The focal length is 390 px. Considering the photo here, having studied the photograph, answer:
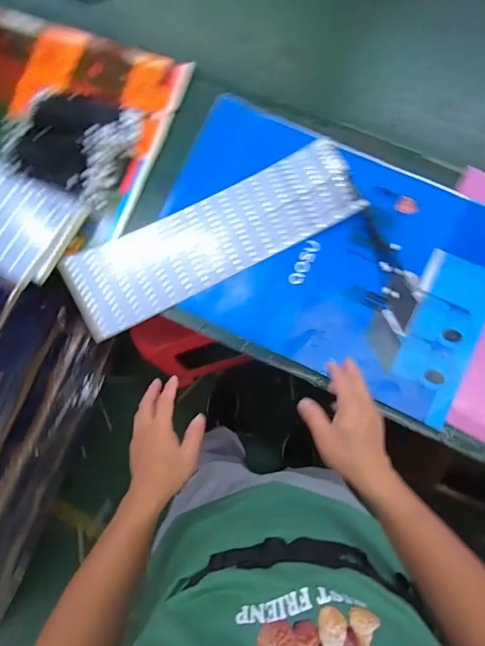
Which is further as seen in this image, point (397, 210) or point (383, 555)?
point (397, 210)

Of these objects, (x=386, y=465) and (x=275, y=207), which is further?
(x=275, y=207)

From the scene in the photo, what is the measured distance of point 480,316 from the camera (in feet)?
1.799

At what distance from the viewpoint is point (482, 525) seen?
1129 millimetres

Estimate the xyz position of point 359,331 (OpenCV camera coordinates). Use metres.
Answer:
(0.172, 0.013, 0.566)

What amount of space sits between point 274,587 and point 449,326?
0.429m

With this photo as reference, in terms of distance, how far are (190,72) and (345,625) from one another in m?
0.724

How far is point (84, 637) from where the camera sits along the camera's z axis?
325mm

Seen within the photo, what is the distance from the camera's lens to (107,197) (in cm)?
62.2

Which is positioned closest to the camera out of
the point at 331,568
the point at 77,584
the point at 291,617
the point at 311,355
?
the point at 291,617

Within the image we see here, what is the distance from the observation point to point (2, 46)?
68.0 cm

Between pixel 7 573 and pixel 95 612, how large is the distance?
913 mm

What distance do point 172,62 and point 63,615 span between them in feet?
2.437

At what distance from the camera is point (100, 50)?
2.172 ft

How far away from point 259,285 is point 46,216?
13.77 inches

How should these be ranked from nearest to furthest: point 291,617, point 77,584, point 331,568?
point 291,617
point 331,568
point 77,584

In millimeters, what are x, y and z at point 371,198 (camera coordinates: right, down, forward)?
(200, -193, 601)

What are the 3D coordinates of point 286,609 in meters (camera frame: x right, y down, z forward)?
(0.032, 0.205, 0.271)

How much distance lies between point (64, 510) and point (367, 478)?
109.7 cm

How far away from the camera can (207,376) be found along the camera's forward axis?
1219mm

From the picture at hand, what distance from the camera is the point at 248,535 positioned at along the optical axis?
1.210 ft

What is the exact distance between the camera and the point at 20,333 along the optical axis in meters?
0.674

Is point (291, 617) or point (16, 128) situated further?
point (16, 128)
